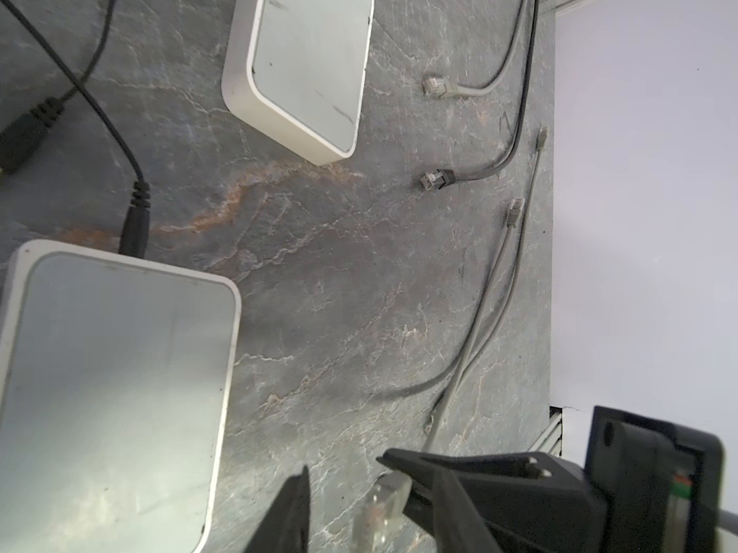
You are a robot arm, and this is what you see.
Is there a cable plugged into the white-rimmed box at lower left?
Yes, a black lead goes into its top edge.
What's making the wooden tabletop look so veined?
It's not wood; it's a grey stone-look surface.
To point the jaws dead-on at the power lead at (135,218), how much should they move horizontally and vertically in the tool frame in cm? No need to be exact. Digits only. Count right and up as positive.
[-8, 5]
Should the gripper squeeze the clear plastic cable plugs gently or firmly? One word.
Gently
